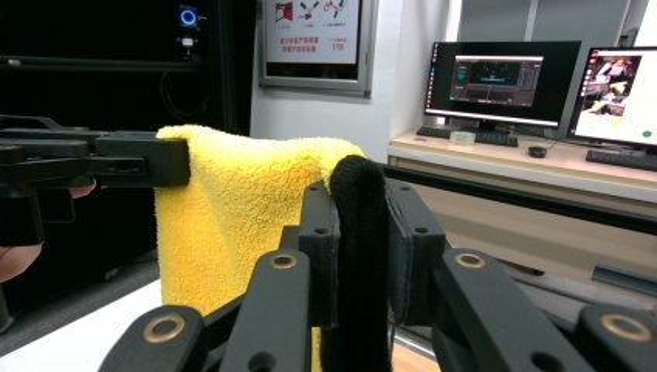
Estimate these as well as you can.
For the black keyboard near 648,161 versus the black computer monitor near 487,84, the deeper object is the black computer monitor.
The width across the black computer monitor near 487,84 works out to 36.1 cm.
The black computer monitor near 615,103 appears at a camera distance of 129.8 cm.
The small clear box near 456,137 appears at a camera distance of 143.7 cm.
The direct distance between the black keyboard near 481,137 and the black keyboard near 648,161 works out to 57.1 cm.
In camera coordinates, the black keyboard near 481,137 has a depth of 151.5 cm.
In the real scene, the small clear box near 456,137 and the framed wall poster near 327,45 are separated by 69.7 cm, point to point.
